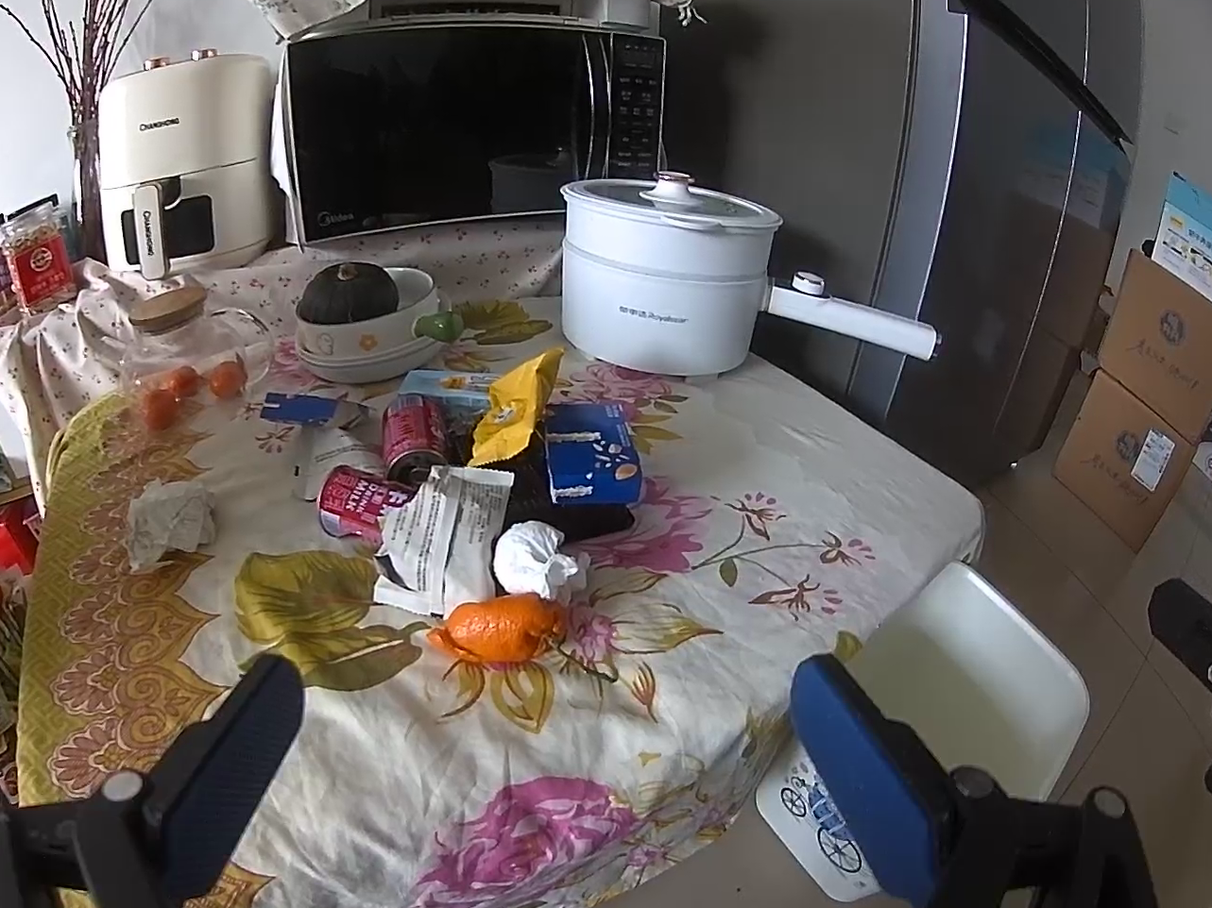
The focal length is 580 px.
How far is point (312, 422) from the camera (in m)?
0.421
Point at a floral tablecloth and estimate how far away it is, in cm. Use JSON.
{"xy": [401, 753], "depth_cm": 27.1}
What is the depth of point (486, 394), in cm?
47.7
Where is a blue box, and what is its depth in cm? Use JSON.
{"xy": [595, 465], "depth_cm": 36.6}
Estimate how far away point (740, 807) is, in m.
0.380
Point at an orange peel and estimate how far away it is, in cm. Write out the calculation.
Location: (501, 628)
Opposite edges: (495, 597), (495, 663)
Apparent size = 663 - 597 = 66 px
Physical size ≈ 3.7 cm
Distance = focal length × physical size / apparent size = 580 × 3.7 / 66 = 32.5 cm
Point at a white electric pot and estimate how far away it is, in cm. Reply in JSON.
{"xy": [666, 281], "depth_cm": 50.7}
